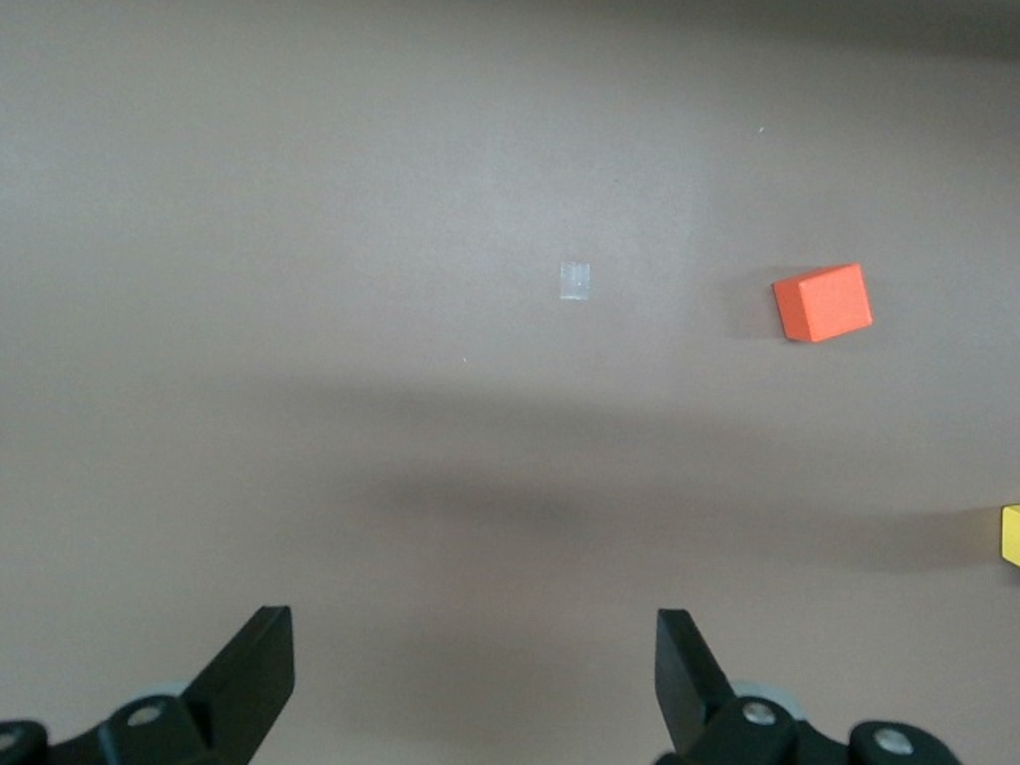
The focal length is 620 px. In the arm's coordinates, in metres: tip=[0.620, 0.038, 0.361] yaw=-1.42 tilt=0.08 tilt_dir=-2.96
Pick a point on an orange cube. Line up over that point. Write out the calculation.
Orange cube: at (823, 303)
Going straight down, the gripper lands at: (501, 390)
Gap right in the picture ~ 0.249 m
Gap up in the picture ~ 0.070 m
Picture right, in the arm's axes = (cos(yaw), sin(yaw)) = (cos(-1.42), sin(-1.42)) = (0.150, -0.989)
Picture up, in the arm's axes = (-sin(yaw), cos(yaw)) = (0.989, 0.150)
Move = gap right * picture right + gap up * picture up = 0.249 * (0.150, -0.989) + 0.070 * (0.989, 0.150) = (0.107, -0.236) m
Goal = tip + move = (0.620, 0.038) + (0.107, -0.236) = (0.727, -0.198) m
Length of the move = sqrt(0.107**2 + (-0.236)**2) = 0.259 m
Lined up before the move (within 0.02 m)? 0.259 >= 0.02, so no
